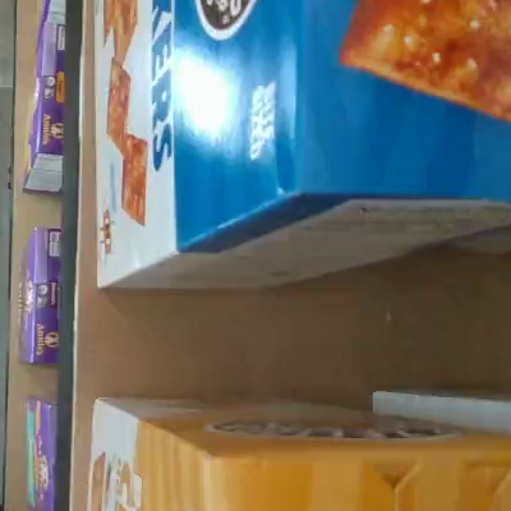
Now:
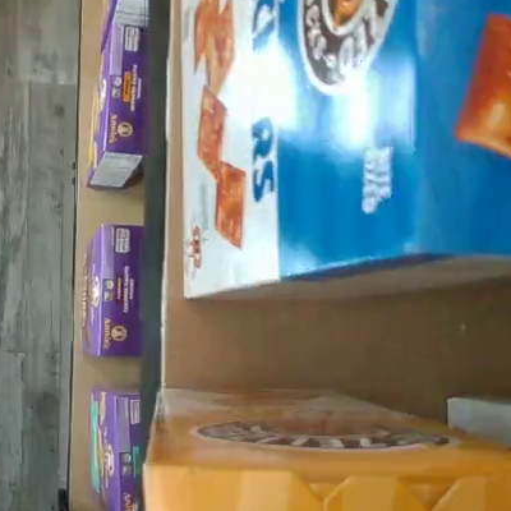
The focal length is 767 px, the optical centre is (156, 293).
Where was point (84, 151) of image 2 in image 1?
[20, 155]
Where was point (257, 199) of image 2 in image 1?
[157, 168]
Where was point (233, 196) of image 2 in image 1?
[137, 169]
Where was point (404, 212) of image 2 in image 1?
[287, 152]
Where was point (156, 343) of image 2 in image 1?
[71, 337]
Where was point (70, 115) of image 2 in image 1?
[6, 119]
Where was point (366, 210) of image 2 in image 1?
[252, 157]
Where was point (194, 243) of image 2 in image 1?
[105, 227]
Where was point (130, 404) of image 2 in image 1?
hidden
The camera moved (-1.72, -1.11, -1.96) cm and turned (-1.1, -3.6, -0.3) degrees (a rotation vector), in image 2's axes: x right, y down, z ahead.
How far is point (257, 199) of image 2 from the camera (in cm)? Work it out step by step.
In image 1: (157, 168)
Lens distortion: small
Corrected for the turn = (157, 168) rotated by (1.1, 3.6, 0.3) degrees = (206, 153)
Shift in x = 206 - 257 = -51 px
Pixels from centre = 206 - 156 = 50 px
Depth = (focal length * move right - pixels from centre * move ahead) / shift = (767 * (-1.72) - 50 * (-1.96)) / (-51) = (-1319.24 - (-98)) / (-51) = -1221.24 / (-51) = 23.9 cm
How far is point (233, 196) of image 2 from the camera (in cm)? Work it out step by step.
In image 1: (137, 169)
Lens distortion: small
Corrected for the turn = (137, 169) rotated by (1.1, 3.6, 0.3) degrees = (186, 154)
Shift in x = 186 - 233 = -47 px
Pixels from centre = 186 - 156 = 30 px
Depth = (focal length * move right - pixels from centre * move ahead) / shift = (767 * (-1.72) - 30 * (-1.96)) / (-47) = (-1319.24 - (-58.8)) / (-47) = -1260.44 / (-47) = 26.8 cm
